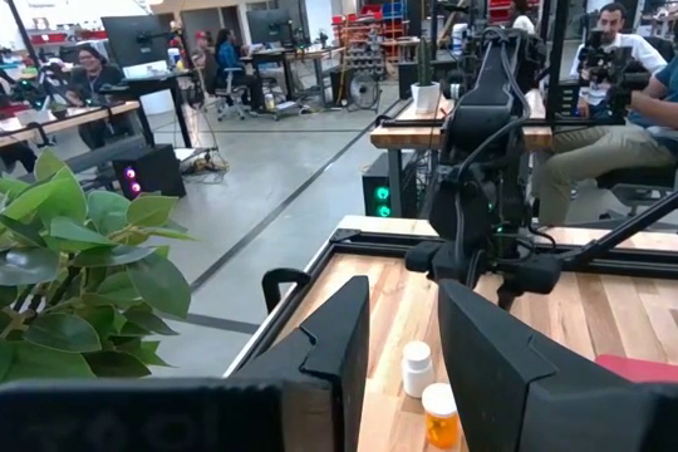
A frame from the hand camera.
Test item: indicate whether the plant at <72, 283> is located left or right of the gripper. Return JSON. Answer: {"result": "left"}
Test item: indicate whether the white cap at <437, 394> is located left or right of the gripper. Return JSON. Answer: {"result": "right"}
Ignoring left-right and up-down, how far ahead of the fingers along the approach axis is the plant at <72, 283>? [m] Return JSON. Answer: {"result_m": 0.086}
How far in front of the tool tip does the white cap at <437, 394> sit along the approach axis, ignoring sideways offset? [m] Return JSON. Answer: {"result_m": 0.290}
